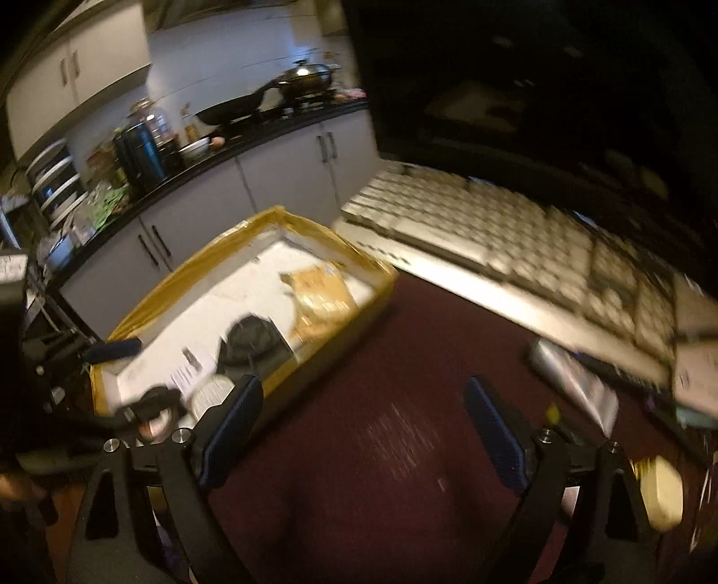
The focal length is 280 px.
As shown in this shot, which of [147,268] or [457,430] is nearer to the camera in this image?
[457,430]

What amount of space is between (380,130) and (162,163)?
2.549 feet

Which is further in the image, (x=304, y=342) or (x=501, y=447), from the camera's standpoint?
(x=304, y=342)

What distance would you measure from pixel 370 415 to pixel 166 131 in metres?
1.112

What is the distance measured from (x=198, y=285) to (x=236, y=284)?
47 millimetres

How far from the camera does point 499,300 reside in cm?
22.7

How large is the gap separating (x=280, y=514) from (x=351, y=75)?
78.35 inches

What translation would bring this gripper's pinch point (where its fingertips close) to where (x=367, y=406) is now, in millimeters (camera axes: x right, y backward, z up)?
(4, -59, -36)

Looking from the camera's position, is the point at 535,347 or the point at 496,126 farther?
the point at 496,126

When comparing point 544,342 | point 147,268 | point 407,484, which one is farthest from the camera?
point 147,268

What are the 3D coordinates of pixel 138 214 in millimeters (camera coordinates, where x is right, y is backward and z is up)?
(-679, -614, 277)

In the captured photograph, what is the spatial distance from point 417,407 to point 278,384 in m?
0.097

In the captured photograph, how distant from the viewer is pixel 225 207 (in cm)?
83.9

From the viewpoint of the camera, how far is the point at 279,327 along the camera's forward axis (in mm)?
246

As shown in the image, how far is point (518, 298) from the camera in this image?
0.222 metres

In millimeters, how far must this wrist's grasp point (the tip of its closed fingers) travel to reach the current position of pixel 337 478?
83

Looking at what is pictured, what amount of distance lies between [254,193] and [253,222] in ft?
2.363

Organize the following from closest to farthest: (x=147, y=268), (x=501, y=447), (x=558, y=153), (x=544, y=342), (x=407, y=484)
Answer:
1. (x=501, y=447)
2. (x=407, y=484)
3. (x=544, y=342)
4. (x=558, y=153)
5. (x=147, y=268)

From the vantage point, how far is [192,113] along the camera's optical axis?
79.4cm

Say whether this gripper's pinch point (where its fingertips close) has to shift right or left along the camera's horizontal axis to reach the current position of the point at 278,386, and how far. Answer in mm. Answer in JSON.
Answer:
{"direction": "left", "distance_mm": 55}

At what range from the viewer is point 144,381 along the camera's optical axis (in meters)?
0.217

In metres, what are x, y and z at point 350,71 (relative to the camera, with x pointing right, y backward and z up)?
(-0.060, -1.306, 1.490)

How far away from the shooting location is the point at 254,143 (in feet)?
2.610

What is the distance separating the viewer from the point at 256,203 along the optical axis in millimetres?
921

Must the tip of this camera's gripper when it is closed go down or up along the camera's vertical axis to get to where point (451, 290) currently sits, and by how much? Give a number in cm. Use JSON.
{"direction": "up", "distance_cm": 4.9}

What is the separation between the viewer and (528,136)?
21.3 centimetres

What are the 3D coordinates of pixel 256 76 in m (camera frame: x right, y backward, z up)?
(-0.534, -0.994, 1.181)
